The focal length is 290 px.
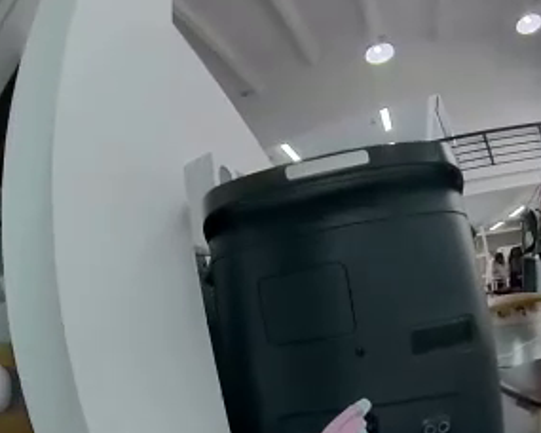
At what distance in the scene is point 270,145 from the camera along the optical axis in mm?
6855

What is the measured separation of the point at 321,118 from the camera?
21.350ft

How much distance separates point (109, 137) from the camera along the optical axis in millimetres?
408

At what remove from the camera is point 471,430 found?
34.7 cm

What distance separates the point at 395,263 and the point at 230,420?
44.3cm

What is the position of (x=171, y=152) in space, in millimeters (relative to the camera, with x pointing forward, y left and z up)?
(537, 178, 121)

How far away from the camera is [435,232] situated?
470 mm

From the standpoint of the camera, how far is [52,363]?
0.263 metres

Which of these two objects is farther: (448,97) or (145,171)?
(448,97)

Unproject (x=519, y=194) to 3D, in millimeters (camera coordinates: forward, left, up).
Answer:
(4761, -4775, 785)

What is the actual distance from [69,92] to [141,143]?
136 mm

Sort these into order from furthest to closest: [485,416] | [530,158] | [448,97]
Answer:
1. [448,97]
2. [530,158]
3. [485,416]

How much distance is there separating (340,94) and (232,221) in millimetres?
6217

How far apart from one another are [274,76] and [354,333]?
243.76 inches

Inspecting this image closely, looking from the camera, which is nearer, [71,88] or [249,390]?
[71,88]

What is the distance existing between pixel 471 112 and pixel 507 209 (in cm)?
209.2

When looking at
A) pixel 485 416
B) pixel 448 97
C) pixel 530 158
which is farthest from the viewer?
pixel 448 97

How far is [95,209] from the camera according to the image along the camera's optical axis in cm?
35.0

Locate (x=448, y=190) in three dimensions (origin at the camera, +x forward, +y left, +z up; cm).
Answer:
(50.0, -32.5, 6.5)

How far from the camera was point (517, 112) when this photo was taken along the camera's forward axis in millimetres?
4905

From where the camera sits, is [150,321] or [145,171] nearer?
[150,321]

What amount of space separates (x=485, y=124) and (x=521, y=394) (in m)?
6.314

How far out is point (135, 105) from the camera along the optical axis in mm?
484
